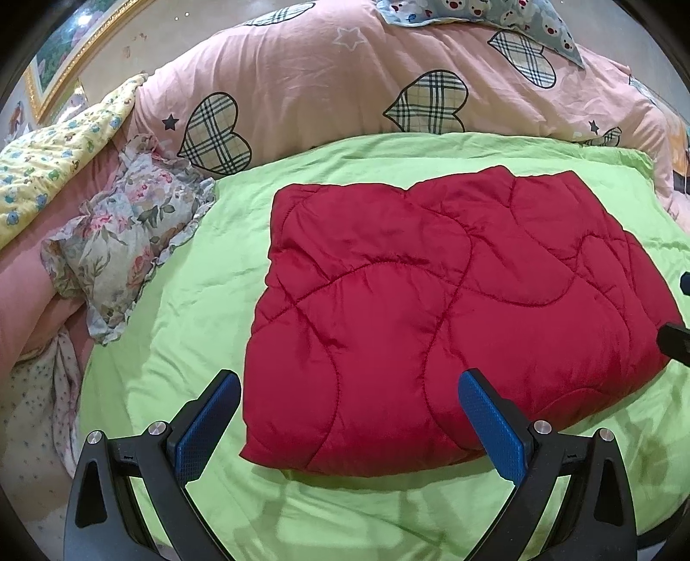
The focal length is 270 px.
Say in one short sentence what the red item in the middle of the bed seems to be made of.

It seems to be made of padded, quilted fabric.

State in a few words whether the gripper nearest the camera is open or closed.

Open

What's the distance to the lime-green bed cover near 181,311 from the camera position (centimetres)?

38.5cm

Which is farther out, the surface at 190,326 or the surface at 246,215?

the surface at 246,215

Depth reading at the surface at 180,314 (centimetres)?

38.2cm

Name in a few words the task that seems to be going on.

Folding a quilt on a bed

